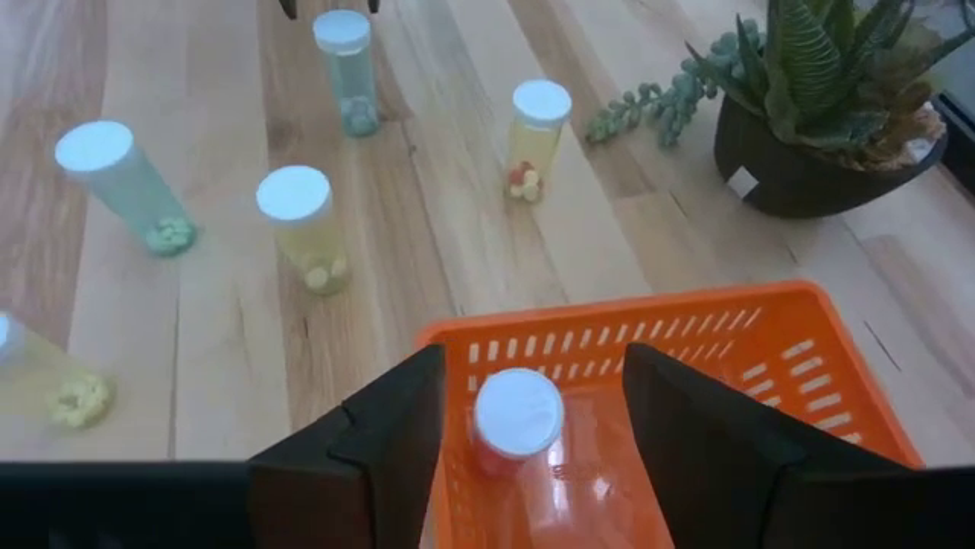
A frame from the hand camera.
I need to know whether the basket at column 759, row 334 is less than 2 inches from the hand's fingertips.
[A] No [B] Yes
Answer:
[A]
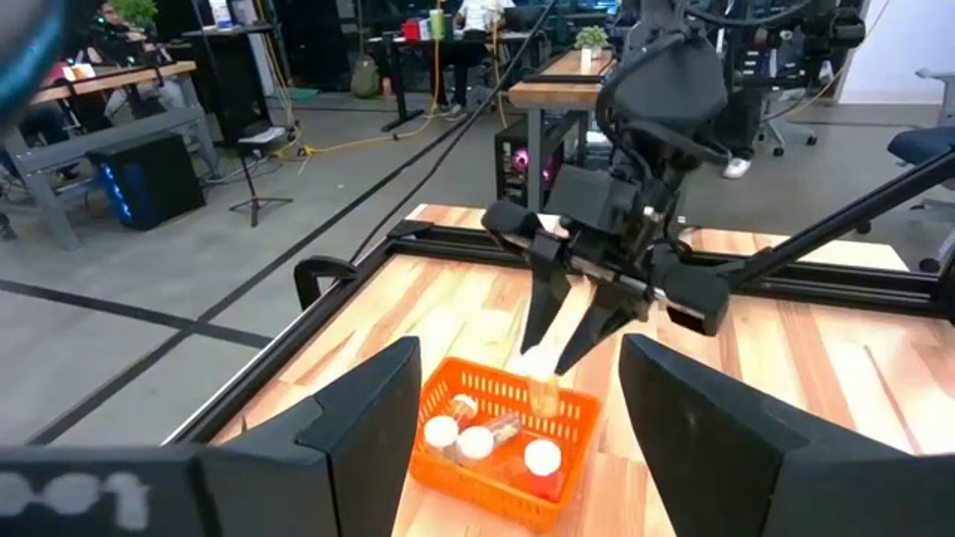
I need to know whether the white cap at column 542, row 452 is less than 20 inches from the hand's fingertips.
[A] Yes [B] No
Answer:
[A]
